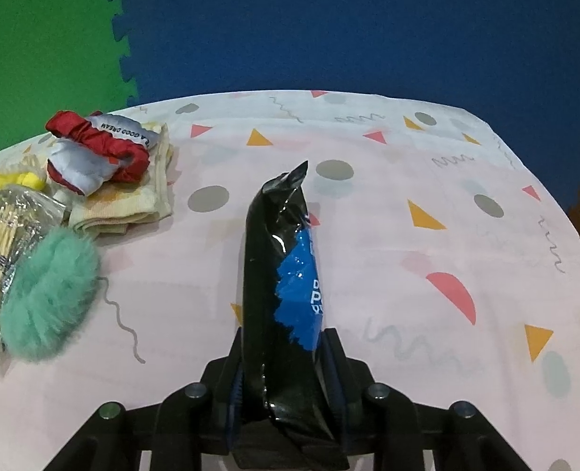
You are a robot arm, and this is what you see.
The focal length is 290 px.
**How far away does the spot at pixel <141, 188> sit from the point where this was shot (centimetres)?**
roughly 18cm

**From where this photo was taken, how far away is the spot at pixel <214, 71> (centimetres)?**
roughly 36cm

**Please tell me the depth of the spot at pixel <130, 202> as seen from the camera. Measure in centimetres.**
roughly 17cm

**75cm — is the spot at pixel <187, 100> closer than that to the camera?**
yes

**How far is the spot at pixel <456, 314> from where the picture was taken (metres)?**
roughly 0.14m

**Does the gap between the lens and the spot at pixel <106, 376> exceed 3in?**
yes

